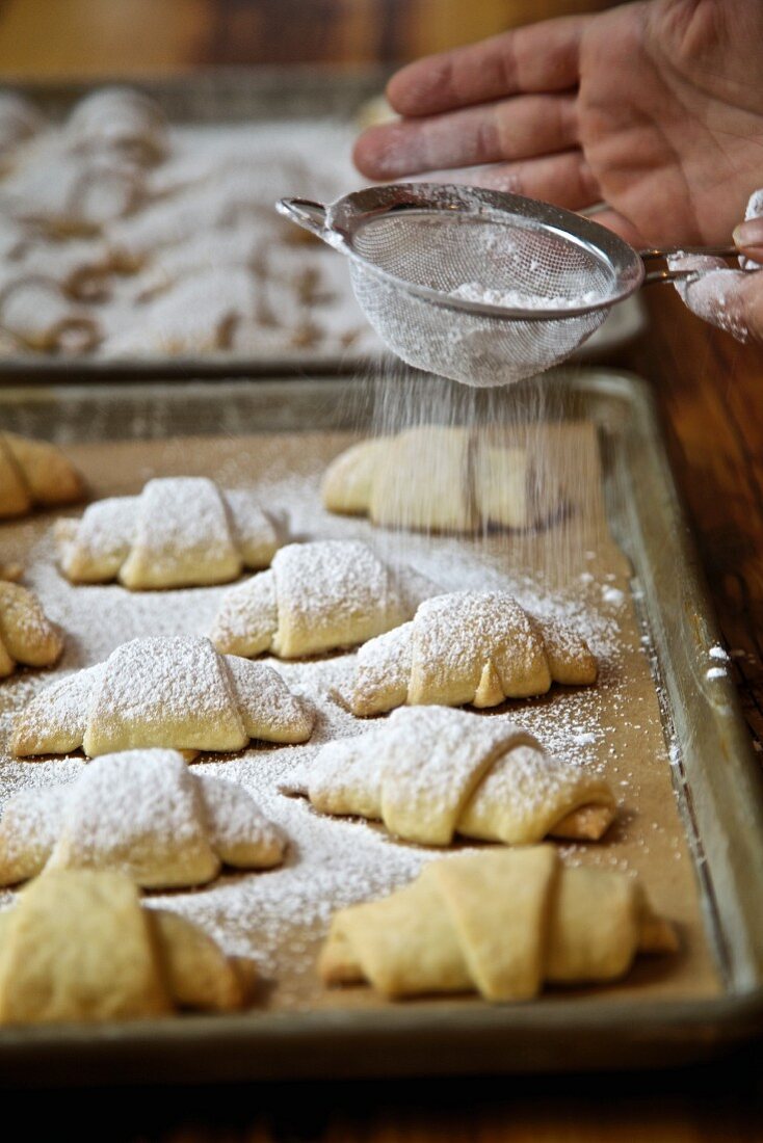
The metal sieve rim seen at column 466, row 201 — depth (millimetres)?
514
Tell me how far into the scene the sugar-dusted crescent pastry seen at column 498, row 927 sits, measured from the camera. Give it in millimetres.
389
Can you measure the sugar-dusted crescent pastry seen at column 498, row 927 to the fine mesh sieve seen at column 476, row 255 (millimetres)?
207
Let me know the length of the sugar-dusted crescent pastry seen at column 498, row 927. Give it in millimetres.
70
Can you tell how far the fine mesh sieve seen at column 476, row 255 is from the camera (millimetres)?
520
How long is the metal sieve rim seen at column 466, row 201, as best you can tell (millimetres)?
97
